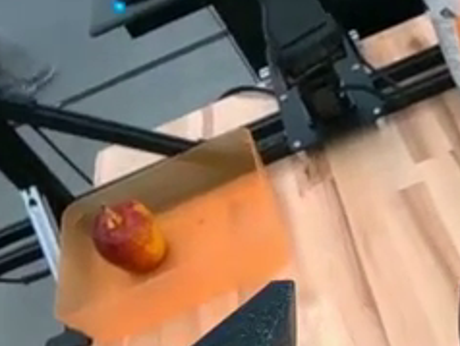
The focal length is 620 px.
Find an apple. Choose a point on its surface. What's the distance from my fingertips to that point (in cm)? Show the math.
Where the fingertips would meet: pixel (385, 301), depth ≈ 10.9 cm
Apple: pixel (130, 242), depth ≈ 69.4 cm
Forward = object depth − fingertip depth = 69.4 − 10.9 = 58.5 cm
Right of the fingertips ≈ -22.8 cm
Down from the fingertips ≈ 3.4 cm
Distance = √(forward² + right² + down²) = √(58.5² + (-22.8)² + 3.4²) = 62.9 cm
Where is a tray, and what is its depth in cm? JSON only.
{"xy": [207, 194], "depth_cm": 80.0}
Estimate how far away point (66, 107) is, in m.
2.913
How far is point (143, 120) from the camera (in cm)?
259.5
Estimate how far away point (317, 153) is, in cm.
79.2
